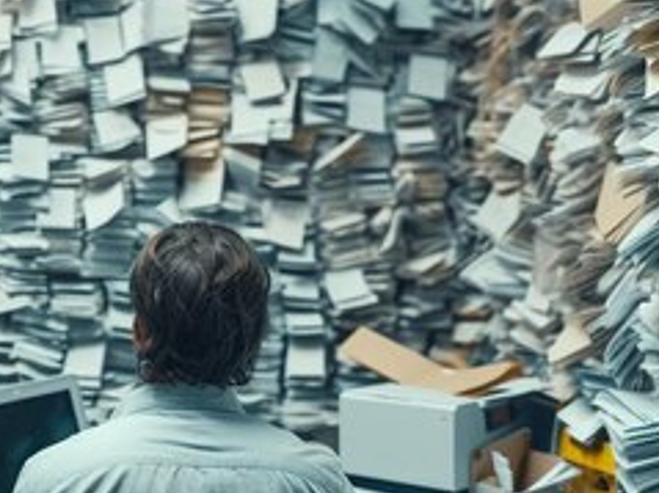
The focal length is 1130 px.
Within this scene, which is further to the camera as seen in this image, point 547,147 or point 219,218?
point 219,218

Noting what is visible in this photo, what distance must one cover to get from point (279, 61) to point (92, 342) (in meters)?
1.06

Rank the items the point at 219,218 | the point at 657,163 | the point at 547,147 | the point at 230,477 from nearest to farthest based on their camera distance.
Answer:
the point at 230,477 < the point at 657,163 < the point at 547,147 < the point at 219,218

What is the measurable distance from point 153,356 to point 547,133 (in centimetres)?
162

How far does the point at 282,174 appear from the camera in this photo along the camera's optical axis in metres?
3.56

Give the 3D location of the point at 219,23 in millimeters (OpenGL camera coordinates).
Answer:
(-343, 684, -3496)

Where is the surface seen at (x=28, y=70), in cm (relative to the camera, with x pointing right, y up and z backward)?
(-92, 54, -341)

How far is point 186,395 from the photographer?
1.52 m

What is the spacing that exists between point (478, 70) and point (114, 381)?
148 centimetres

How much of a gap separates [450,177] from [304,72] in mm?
576

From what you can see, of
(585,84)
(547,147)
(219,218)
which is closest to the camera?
(585,84)

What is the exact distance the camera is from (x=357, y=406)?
7.90 feet

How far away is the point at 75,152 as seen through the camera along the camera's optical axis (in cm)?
345

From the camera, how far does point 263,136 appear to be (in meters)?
3.50

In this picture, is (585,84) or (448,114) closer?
(585,84)

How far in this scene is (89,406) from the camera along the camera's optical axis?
340 centimetres

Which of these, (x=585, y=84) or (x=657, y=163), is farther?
(x=585, y=84)

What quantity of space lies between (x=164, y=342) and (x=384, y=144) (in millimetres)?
2203

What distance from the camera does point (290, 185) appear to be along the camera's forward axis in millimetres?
3558

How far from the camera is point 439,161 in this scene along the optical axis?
3679mm

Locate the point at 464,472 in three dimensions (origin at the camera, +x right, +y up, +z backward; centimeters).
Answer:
(27, -46, -231)

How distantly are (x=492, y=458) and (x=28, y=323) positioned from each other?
163cm

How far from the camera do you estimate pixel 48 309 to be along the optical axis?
3.42 meters
